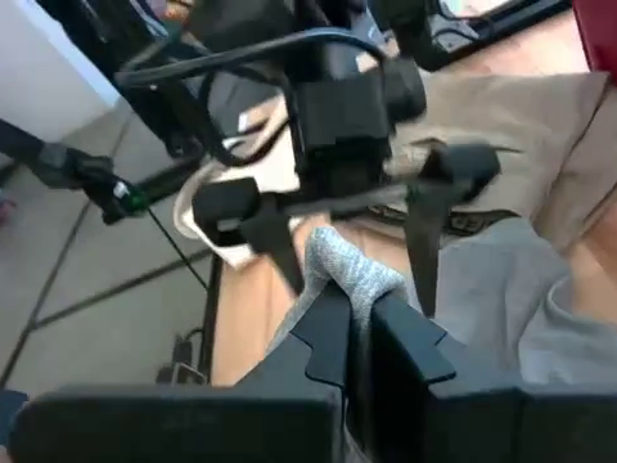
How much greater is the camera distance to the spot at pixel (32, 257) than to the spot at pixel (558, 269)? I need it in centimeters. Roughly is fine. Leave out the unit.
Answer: 270
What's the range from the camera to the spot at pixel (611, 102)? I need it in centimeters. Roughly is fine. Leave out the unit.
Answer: 42
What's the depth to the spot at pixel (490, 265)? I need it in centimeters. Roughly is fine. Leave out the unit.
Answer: 36
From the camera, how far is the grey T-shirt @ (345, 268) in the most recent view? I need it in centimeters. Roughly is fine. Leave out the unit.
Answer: 10
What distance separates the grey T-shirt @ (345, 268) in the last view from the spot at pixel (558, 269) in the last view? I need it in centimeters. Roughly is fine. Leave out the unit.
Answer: 31
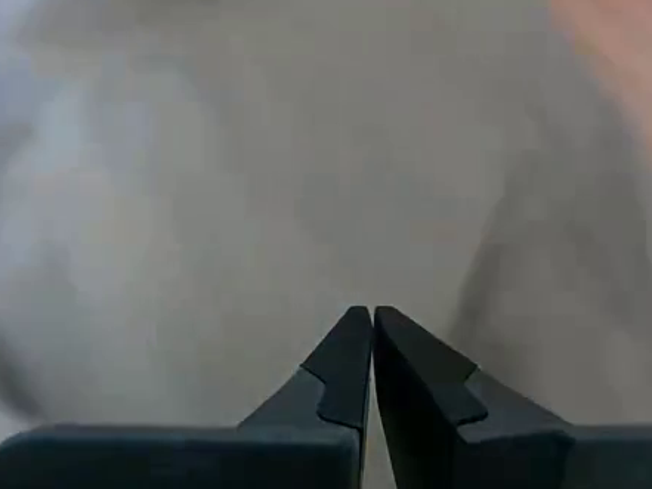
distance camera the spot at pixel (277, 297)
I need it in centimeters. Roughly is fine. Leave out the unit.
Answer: 17
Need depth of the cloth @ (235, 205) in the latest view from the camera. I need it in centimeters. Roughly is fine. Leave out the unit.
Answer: 19
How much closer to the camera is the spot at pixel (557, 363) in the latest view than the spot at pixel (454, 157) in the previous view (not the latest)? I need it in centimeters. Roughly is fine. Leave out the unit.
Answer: 11
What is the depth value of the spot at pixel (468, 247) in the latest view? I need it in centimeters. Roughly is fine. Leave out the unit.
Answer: 15
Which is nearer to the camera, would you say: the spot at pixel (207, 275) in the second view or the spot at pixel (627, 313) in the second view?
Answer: spot at pixel (627, 313) in the second view
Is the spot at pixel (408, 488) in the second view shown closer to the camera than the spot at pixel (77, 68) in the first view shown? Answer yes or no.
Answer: yes
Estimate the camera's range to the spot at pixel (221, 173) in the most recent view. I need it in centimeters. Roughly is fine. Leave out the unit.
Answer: 20
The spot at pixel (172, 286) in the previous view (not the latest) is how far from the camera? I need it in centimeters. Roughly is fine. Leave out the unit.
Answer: 206
